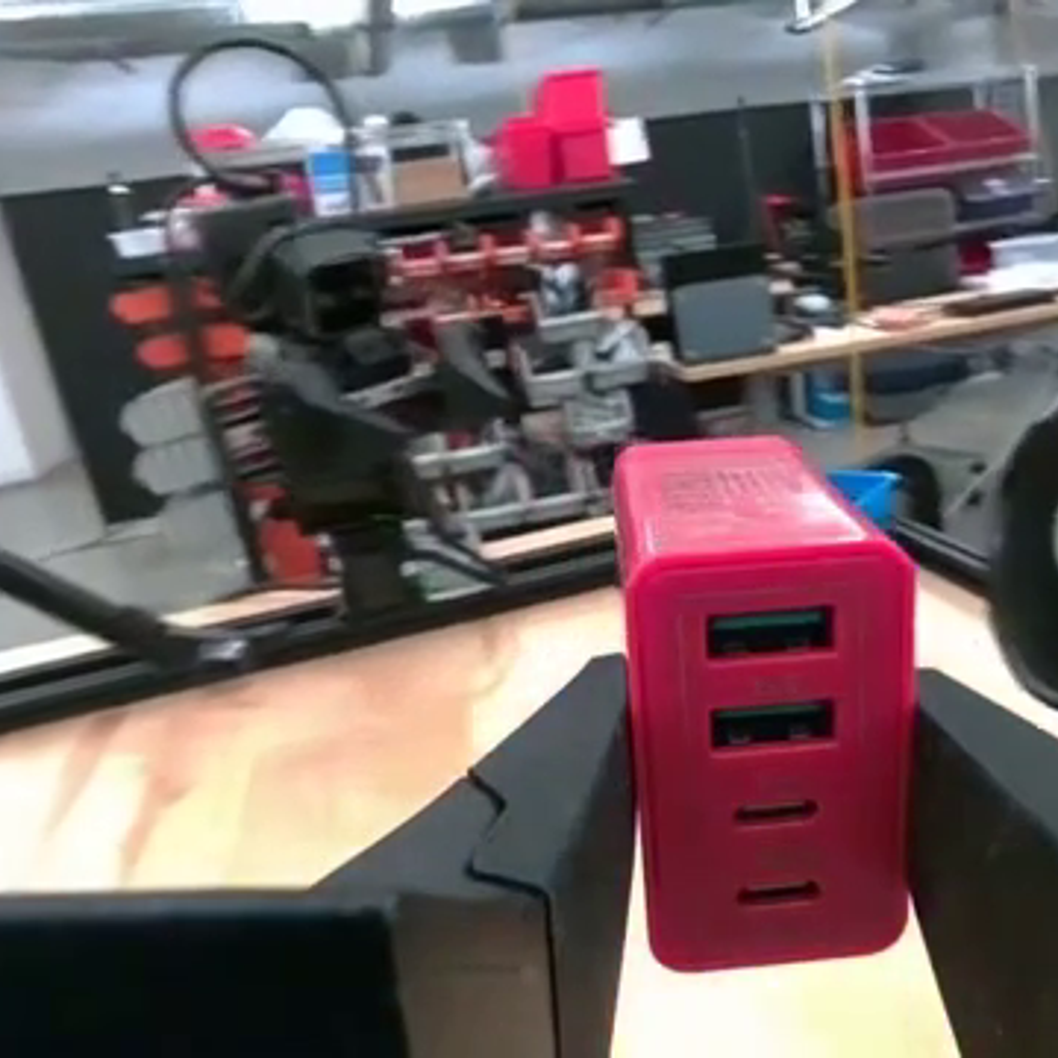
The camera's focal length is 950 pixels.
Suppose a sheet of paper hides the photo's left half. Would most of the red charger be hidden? no
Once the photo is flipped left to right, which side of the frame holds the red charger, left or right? left
